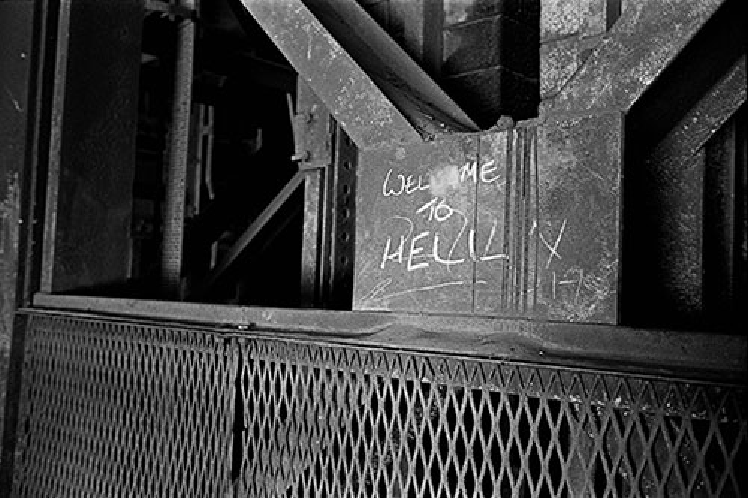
Between the expanded metal mesh panel located at x=124, y=410 and the point at x=461, y=335, the one that comes first in depth is the point at x=461, y=335.
Between the point at x=603, y=184 and the point at x=3, y=271, the one that comes first in depth is the point at x=603, y=184.
The expanded metal mesh panel located at x=124, y=410 lies at a distance from the point at x=3, y=271 of about one hundred fourteen centimetres.
Seen from the camera, the point at x=500, y=337 lies at a depth of two hundred sixty-three centimetres.
